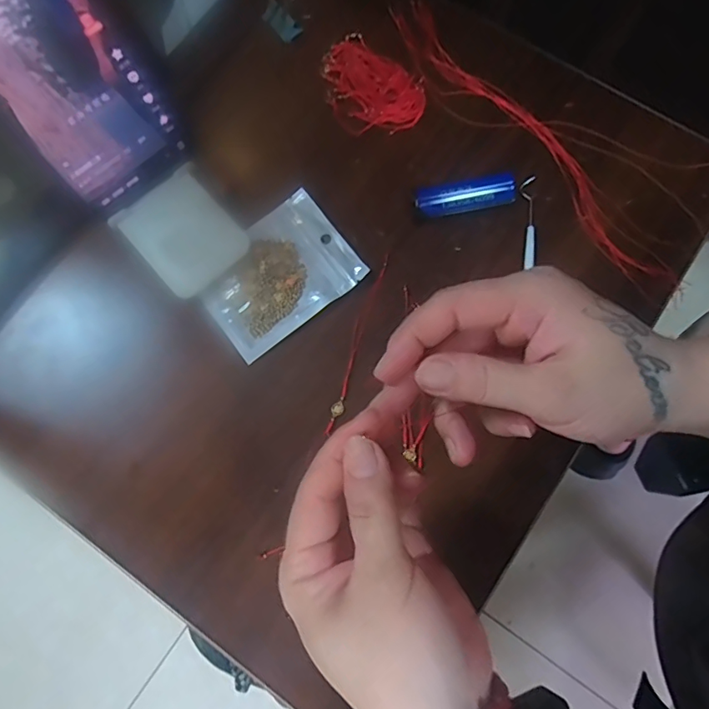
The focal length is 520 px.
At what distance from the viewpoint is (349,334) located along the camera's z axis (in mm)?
359

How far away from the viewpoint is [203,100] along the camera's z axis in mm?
723

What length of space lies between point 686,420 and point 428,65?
0.32 metres

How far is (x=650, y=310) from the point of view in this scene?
0.36 m

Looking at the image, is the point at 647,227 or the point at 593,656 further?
the point at 593,656

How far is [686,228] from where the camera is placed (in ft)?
1.20

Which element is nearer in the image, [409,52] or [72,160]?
[72,160]

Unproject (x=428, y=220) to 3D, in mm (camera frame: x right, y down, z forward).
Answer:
(54, -97, 374)

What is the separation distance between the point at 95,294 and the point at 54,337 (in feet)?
0.13

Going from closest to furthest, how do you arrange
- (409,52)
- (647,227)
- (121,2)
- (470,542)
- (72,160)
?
1. (72,160)
2. (470,542)
3. (647,227)
4. (409,52)
5. (121,2)

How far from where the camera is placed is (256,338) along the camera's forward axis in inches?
14.14

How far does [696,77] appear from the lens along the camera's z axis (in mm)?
597

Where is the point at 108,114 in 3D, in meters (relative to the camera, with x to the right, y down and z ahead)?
(-0.141, -0.138, 0.296)

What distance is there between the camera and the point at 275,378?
1.166ft

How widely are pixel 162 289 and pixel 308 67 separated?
0.710 ft

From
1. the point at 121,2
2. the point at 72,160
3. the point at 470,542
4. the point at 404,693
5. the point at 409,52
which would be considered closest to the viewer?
the point at 404,693

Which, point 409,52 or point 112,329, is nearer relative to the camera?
point 112,329

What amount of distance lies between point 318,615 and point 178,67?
2.384 ft

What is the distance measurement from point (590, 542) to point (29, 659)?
0.80m

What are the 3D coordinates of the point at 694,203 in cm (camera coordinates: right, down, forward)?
(24.4, -10.8, 36.9)

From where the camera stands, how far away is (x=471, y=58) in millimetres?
405

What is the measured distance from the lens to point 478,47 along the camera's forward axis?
0.41m

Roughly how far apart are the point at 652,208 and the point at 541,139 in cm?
9.5
